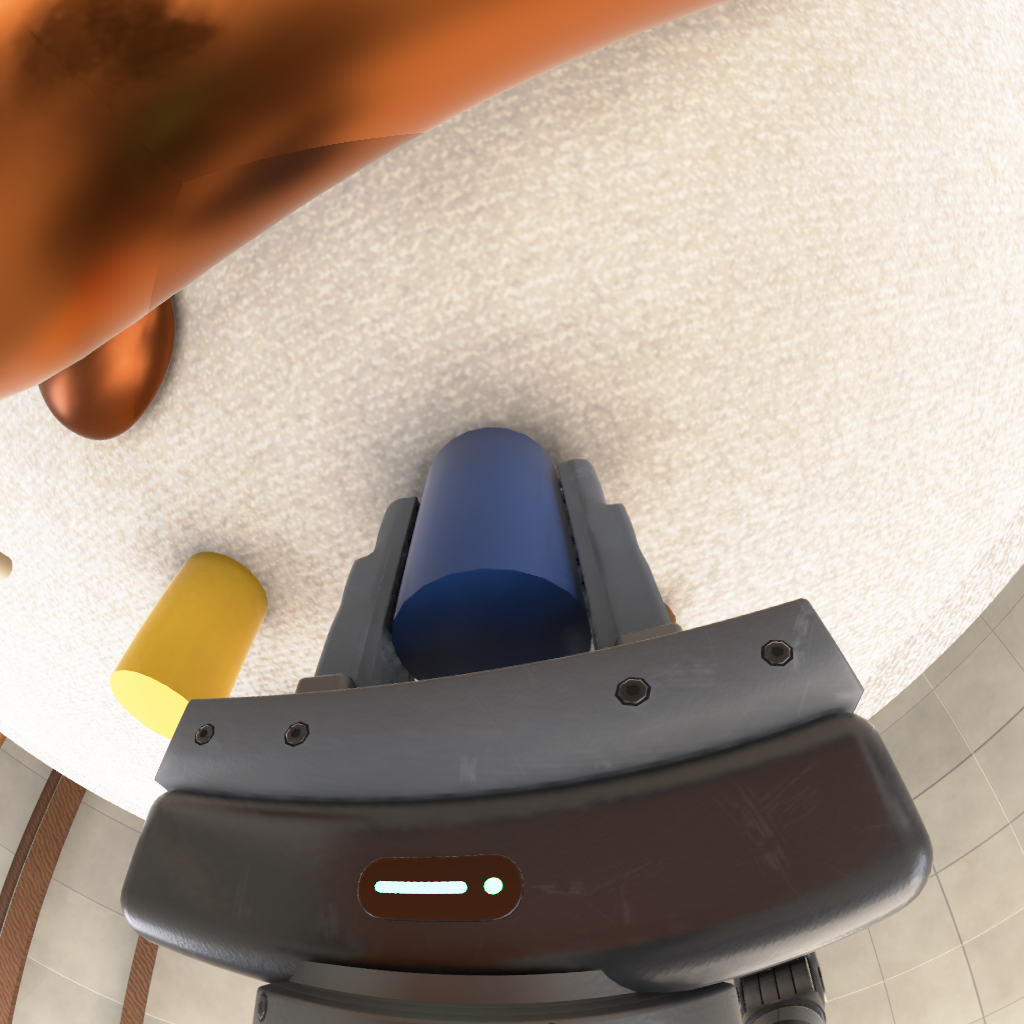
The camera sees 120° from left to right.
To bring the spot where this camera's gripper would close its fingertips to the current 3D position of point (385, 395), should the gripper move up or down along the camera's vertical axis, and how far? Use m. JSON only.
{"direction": "up", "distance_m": 0.034}

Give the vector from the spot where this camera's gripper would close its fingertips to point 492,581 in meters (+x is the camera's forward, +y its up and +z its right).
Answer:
(-0.061, -0.015, 0.002)

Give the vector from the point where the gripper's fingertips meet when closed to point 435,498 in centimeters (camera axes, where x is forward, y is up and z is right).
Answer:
(-3.0, 0.1, -1.4)

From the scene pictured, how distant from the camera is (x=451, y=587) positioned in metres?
0.09

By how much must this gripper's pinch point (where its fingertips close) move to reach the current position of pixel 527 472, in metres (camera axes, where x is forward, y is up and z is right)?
(-0.025, 0.008, 0.010)

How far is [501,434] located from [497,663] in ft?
0.23

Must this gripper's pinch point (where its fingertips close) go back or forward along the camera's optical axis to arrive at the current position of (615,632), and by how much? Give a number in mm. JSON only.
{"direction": "back", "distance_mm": 69}

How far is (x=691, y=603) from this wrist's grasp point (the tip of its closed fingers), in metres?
0.10

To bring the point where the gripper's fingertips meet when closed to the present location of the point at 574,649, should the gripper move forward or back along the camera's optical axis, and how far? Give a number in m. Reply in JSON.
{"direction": "back", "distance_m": 0.050}

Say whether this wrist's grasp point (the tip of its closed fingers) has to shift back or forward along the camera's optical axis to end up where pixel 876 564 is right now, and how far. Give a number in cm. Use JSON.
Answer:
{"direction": "forward", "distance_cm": 4.0}

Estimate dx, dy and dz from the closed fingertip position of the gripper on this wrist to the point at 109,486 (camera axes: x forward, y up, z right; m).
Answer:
(0.003, 0.009, -0.165)

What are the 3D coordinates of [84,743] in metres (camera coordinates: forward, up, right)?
(0.292, -0.215, -0.397)

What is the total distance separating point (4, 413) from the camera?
13.4 cm

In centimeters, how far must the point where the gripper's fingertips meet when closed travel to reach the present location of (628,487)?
4.9

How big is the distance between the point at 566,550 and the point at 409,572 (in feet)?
0.12

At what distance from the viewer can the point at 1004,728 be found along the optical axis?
0.88 meters

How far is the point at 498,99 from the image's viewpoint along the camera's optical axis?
10.0 centimetres

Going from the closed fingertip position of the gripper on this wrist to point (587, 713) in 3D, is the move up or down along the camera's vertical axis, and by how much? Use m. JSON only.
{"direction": "down", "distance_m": 0.028}

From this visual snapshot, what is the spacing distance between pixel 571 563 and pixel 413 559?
0.116 ft

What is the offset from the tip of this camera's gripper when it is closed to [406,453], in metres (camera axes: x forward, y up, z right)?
(0.003, 0.017, -0.029)
